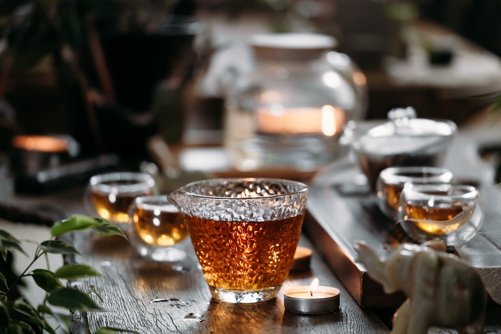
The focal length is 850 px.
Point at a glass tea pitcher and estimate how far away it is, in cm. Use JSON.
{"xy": [292, 103], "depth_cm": 97.2}
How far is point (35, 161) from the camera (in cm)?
94.4
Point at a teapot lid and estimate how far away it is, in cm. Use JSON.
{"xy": [405, 134], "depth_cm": 78.1}
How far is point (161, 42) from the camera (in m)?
0.995
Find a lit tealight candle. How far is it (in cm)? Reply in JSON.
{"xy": [311, 299], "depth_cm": 56.9}
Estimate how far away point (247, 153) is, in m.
0.966
